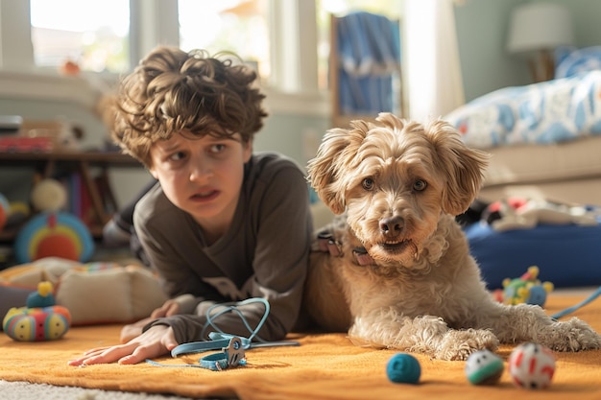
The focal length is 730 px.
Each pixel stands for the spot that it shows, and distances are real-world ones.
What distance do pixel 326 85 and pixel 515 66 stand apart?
2.35 meters

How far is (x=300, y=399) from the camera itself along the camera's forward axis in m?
1.26

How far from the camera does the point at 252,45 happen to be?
6223 mm

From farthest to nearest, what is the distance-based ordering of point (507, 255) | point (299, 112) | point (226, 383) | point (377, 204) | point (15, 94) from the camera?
1. point (299, 112)
2. point (15, 94)
3. point (507, 255)
4. point (377, 204)
5. point (226, 383)

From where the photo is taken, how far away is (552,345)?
5.62ft

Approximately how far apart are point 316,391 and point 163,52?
1.39 m

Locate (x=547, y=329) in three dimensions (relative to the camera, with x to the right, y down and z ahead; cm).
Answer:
(59, 31, 174)

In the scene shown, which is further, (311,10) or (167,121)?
(311,10)

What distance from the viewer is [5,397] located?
58.2 inches

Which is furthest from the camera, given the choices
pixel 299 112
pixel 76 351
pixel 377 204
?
pixel 299 112

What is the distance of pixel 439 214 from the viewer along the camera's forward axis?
1795 millimetres

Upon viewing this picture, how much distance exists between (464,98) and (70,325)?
5.37m

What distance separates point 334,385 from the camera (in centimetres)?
136

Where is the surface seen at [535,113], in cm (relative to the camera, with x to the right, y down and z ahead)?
(146, -54, 452)

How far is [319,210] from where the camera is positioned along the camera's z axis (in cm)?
346

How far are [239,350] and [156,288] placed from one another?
1185 millimetres

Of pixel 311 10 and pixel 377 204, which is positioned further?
pixel 311 10

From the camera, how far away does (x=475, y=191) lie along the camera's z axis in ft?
5.92

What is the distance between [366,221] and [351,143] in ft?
0.79

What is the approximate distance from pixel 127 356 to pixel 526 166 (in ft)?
10.8

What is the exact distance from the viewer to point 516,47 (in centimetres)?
710

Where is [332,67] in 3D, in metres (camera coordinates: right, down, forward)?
(0.26, -1.08, 5.95)
